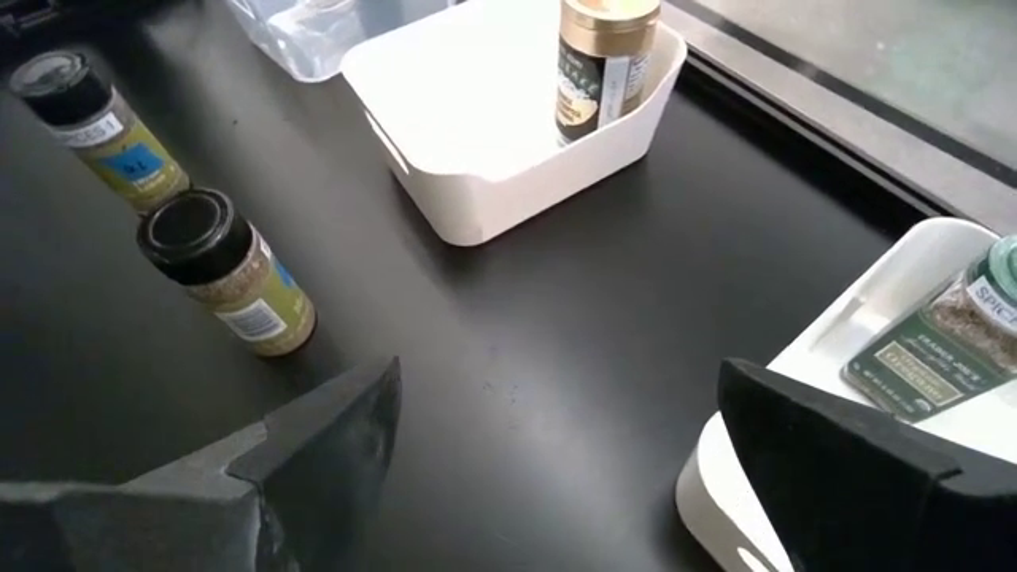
Prompt: If the aim is to nudge the yellow-topped spice jar located at (x=606, y=42) so it ends up further from the dark-topped jar located at (x=202, y=245), should the gripper contact the yellow-topped spice jar located at (x=606, y=42) on its right or left side from the camera's perspective?
Response: left

Prompt: Suppose the picture is spun 180°: on which side of the yellow-topped spice jar located at (x=606, y=42) does the dark-topped jar located at (x=202, y=245) land, right or left?
Response: right

